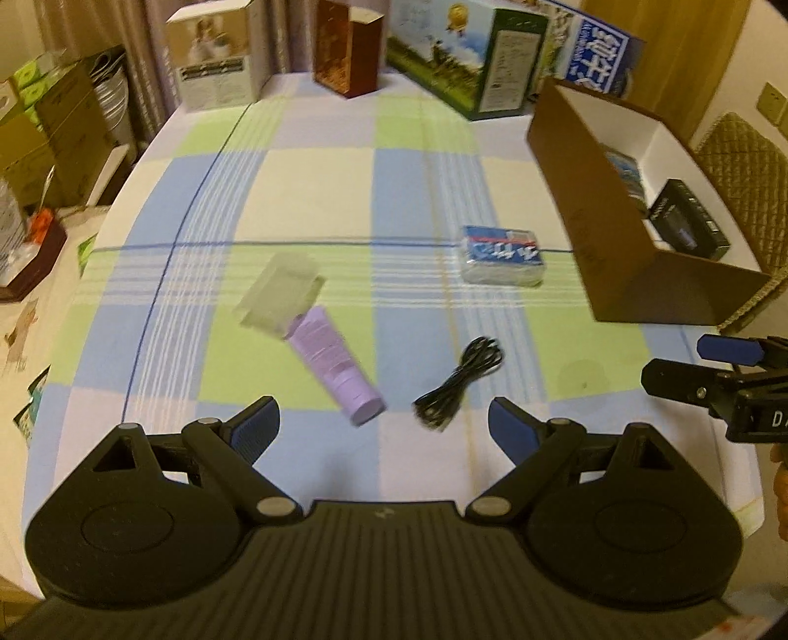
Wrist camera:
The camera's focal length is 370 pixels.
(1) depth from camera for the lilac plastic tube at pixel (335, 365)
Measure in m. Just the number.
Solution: 0.265
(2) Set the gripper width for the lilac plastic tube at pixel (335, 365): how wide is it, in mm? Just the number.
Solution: 30
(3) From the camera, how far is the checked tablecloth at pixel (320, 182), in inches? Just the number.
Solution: 16.1
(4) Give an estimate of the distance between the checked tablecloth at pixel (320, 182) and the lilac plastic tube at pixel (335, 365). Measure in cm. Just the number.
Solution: 24.2
